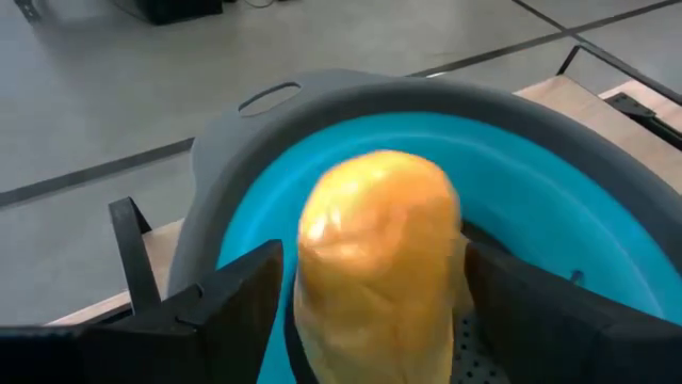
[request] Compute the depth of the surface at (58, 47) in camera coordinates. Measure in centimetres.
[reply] 193.8 centimetres
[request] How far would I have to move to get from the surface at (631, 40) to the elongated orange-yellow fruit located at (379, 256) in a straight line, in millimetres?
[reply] 3323 millimetres
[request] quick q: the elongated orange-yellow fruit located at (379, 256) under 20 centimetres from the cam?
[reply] yep
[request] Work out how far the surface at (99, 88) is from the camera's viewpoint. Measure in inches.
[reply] 69.2 inches
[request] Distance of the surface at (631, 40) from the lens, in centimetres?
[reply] 245.3 centimetres
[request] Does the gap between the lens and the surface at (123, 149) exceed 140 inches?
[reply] nope
